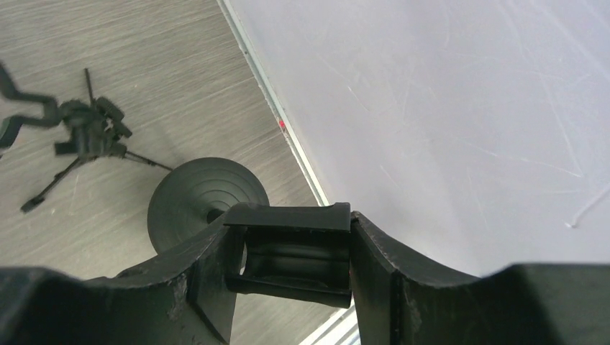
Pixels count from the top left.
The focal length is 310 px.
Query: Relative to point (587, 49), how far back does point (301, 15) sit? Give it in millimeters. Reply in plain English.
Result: Point (301, 15) is farther from the camera than point (587, 49) by 181 millimetres.
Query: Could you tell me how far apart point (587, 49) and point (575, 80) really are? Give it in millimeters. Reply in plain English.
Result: Measured in 3D, the distance from point (587, 49) to point (575, 80) is 19 millimetres.
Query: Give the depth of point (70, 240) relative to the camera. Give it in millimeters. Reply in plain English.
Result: The z-distance from the camera to point (70, 240) is 347 millimetres.
